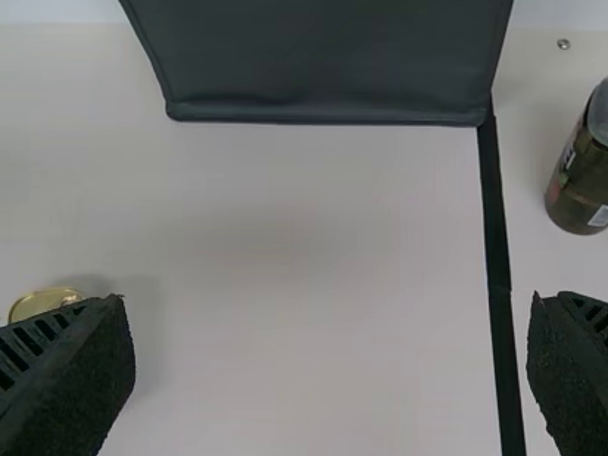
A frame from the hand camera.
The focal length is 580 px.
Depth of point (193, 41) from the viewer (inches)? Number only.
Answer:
19.2
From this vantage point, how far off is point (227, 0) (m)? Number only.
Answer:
0.449
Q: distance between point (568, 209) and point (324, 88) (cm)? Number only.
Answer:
23.2
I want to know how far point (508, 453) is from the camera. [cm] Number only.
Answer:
39.4
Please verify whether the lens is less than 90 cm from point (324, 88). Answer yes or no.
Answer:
yes
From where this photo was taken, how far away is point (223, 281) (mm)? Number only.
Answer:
484
